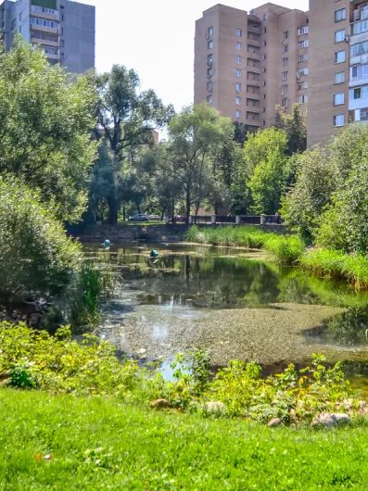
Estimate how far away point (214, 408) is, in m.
7.867
